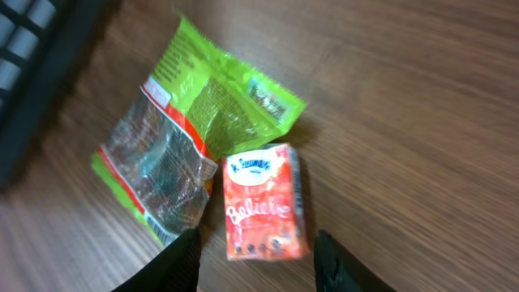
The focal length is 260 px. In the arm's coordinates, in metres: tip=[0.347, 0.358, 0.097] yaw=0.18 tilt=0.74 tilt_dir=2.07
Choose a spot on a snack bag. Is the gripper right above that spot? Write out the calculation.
Snack bag: pixel (262, 179)
Going straight down, the gripper lands at: (290, 232)
Error right in the picture ≈ -0.018 m
Error up in the picture ≈ 0.034 m
Picture right, in the arm's axes = (cos(yaw), sin(yaw)) = (cos(0.18), sin(0.18)) = (0.984, 0.179)
Picture up, in the arm's axes = (-sin(yaw), cos(yaw)) = (-0.179, 0.984)
Move = error right × picture right + error up × picture up = -0.018 × (0.984, 0.179) + 0.034 × (-0.179, 0.984) = (-0.024, 0.030) m
New position = tip + move = (0.347, 0.358) + (-0.024, 0.030) = (0.323, 0.388) m
Length of the move = √((-0.024)² + 0.030²) = 0.038 m
Lined up (within 0.02 m)? 0.038 ≥ 0.02, so no
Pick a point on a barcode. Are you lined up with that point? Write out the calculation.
Barcode: pixel (160, 234)
Going straight down, the gripper lands at: (290, 232)
Error right in the picture ≈ -0.099 m
Error up in the picture ≈ -0.004 m
Picture right, in the arm's axes = (cos(yaw), sin(yaw)) = (cos(0.18), sin(0.18)) = (0.984, 0.179)
Picture up, in the arm's axes = (-sin(yaw), cos(yaw)) = (-0.179, 0.984)
Move = error right × picture right + error up × picture up = -0.099 × (0.984, 0.179) + (-0.004) × (-0.179, 0.984) = (-0.097, -0.022) m
New position = tip + move = (0.347, 0.358) + (-0.097, -0.022) = (0.250, 0.336) m
Length of the move = √((-0.097)² + (-0.022)²) = 0.099 m
Lined up (within 0.02 m)? 0.099 ≥ 0.02, so no
